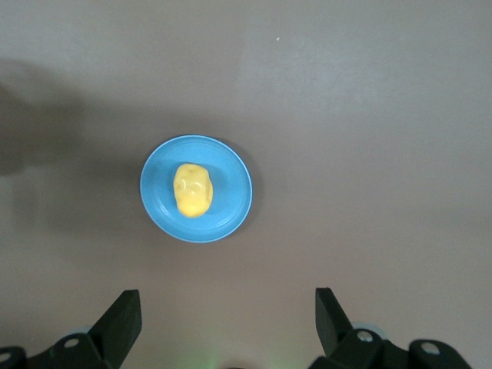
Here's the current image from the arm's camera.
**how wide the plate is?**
Approximately 7.8 inches

